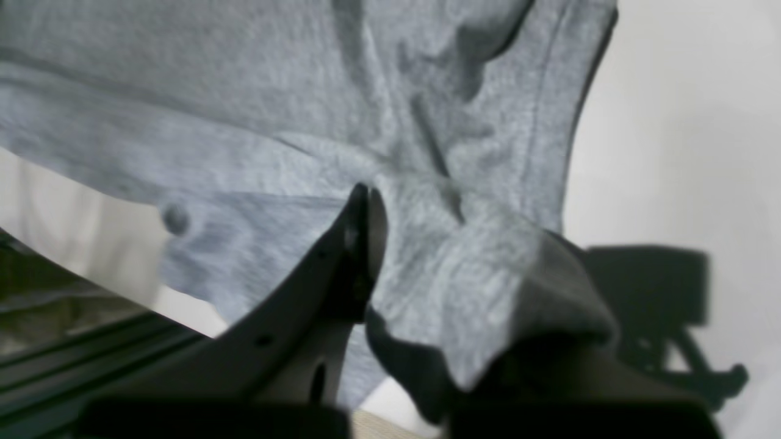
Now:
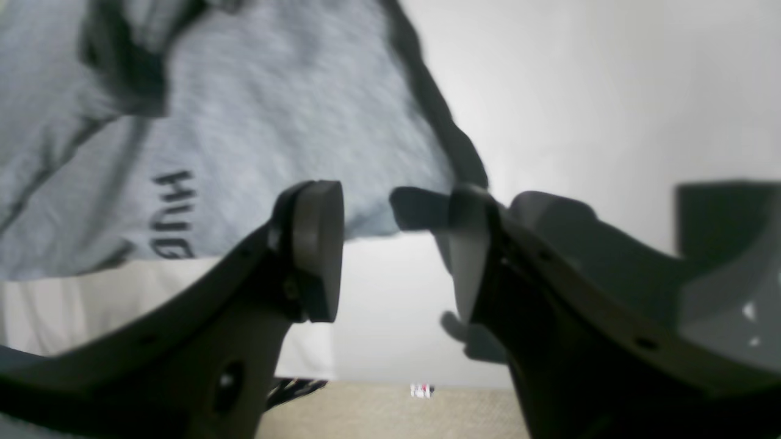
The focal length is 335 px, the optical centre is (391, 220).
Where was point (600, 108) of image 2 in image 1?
[749, 294]
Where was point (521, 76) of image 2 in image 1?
[687, 231]
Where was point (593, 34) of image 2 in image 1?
[775, 226]
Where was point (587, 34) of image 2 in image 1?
[770, 223]
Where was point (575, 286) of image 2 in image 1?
on the gripper
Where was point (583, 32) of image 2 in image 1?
[766, 219]
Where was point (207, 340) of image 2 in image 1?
on the gripper
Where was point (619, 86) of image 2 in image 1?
[775, 283]
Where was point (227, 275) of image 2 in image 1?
on the gripper
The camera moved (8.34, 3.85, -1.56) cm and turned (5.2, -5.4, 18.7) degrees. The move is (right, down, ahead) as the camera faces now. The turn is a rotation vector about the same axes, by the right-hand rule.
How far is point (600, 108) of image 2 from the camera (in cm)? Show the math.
In image 1: (749, 294)
Lens distortion: small
Without the rotation = (749, 294) rotated by (-5.2, 5.4, -18.7) degrees = (839, 196)
Shift in x = 839 - 600 = 239 px
Pixels from centre = 839 - 391 = 448 px
Depth = (focal length * move right - pixels from centre * move ahead) / shift = (335 * 8.34 - 448 * (-1.56)) / 239 = (2793.9 - (-698.88)) / 239 = 3492.78 / 239 = 14.6 cm
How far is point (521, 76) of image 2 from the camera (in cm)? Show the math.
In image 1: (687, 231)
Lens distortion: small
Without the rotation = (687, 231) rotated by (-5.2, 5.4, -18.7) degrees = (737, 154)
Shift in x = 737 - 521 = 216 px
Pixels from centre = 737 - 391 = 346 px
Depth = (focal length * move right - pixels from centre * move ahead) / shift = (335 * 8.34 - 346 * (-1.56)) / 216 = (2793.9 - (-539.76)) / 216 = 3333.66 / 216 = 15.4 cm
